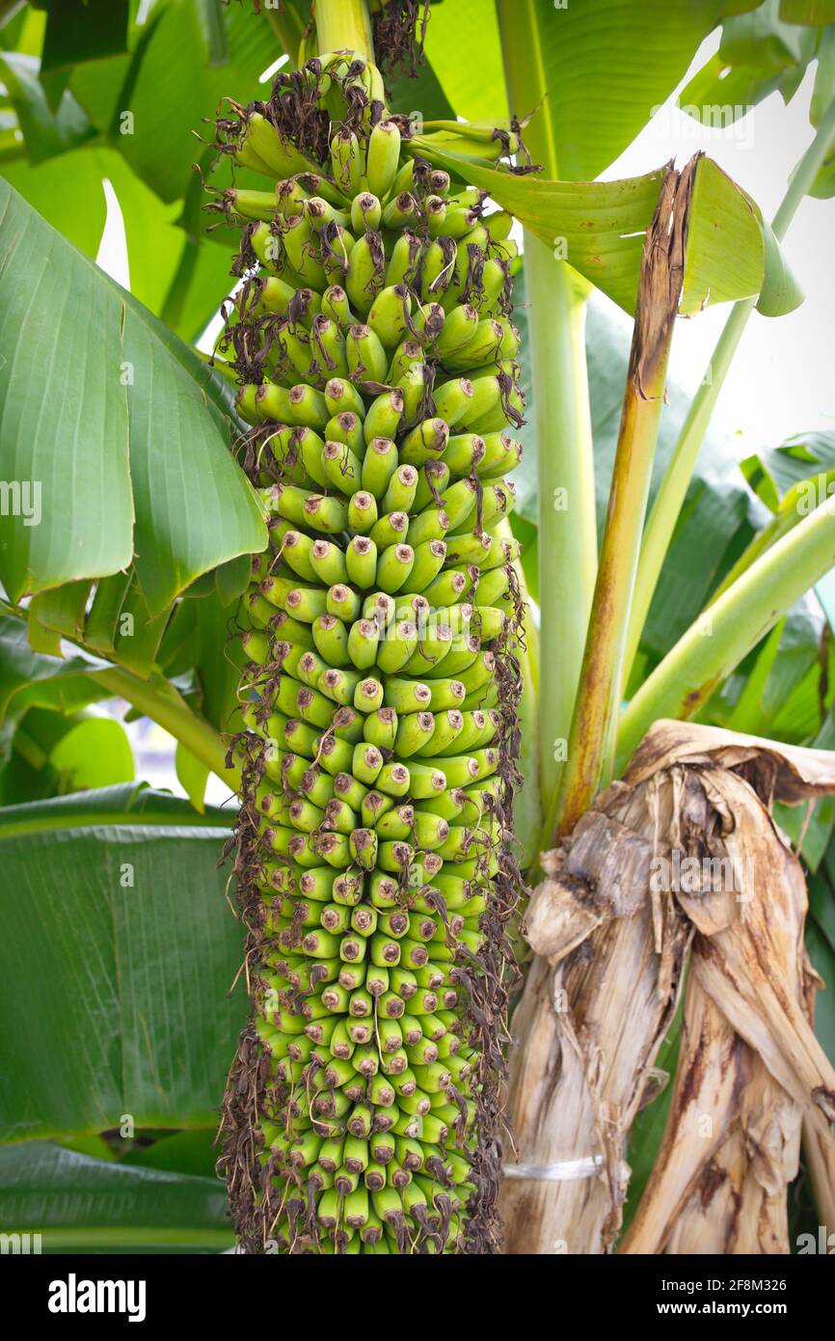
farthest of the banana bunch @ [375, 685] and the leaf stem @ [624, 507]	the leaf stem
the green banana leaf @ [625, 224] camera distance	44.7 inches
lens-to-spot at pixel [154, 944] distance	60.5 inches
